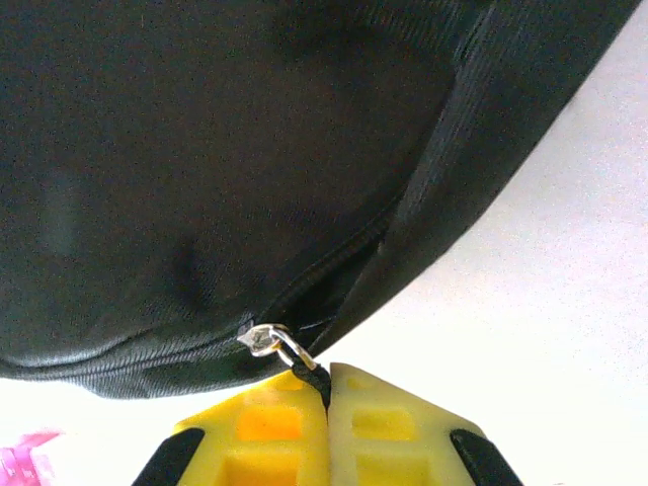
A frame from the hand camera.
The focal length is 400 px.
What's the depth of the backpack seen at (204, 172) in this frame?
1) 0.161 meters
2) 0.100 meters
1
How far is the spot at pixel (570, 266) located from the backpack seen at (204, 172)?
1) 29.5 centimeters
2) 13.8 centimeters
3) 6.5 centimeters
2
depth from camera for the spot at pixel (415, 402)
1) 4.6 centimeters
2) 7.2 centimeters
2
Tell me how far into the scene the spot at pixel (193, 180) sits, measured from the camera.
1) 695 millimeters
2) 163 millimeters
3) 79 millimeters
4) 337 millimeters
2
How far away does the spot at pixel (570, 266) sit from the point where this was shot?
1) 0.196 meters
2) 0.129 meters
2
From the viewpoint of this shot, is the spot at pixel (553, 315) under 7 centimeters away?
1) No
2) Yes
1
